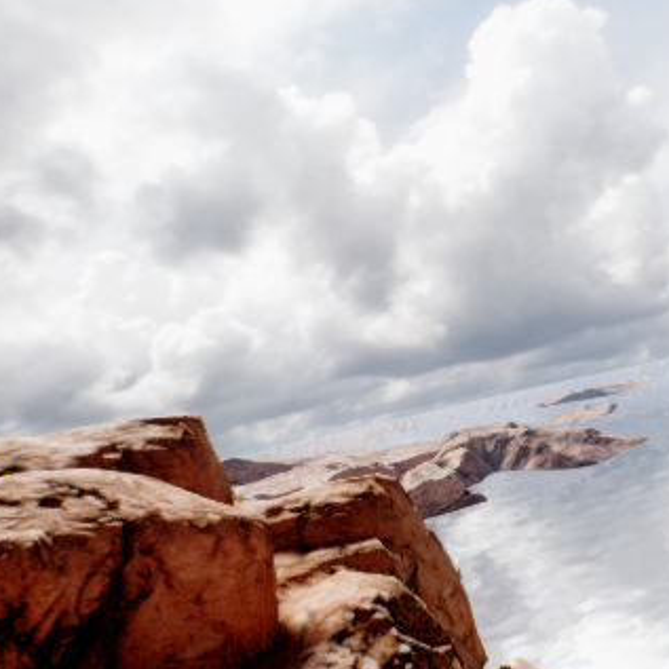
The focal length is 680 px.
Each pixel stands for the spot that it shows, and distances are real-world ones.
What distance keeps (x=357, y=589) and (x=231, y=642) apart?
783 cm

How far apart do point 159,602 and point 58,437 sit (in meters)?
15.1

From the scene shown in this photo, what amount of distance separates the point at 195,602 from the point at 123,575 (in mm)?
3761

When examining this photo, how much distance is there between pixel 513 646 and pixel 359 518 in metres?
21.3

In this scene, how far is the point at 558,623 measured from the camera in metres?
61.9

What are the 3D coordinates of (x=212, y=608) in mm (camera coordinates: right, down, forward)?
(-6007, 14237, 34586)

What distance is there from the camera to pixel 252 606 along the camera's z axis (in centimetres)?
3583

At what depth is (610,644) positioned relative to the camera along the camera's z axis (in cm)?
5415

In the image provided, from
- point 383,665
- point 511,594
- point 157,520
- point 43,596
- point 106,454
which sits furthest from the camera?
point 511,594

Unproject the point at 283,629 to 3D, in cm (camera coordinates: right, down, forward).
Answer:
(-272, 1705, 3772)

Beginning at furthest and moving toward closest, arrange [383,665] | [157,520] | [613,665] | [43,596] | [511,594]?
[511,594] > [613,665] > [157,520] > [383,665] > [43,596]

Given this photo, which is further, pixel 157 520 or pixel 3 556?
pixel 157 520

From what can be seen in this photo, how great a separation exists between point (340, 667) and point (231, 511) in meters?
10.9

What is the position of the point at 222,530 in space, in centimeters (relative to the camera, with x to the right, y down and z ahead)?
(-570, 1080, 3671)

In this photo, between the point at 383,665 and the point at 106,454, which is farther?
the point at 106,454

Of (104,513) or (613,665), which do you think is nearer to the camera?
(104,513)

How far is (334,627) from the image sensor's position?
35.0 m

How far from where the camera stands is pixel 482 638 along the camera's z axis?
6360 cm

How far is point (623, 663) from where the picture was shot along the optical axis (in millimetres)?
50193

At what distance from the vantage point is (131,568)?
33.3 m

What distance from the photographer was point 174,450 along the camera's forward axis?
4435cm

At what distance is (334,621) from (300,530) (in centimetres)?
1874

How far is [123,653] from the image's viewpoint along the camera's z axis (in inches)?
1261
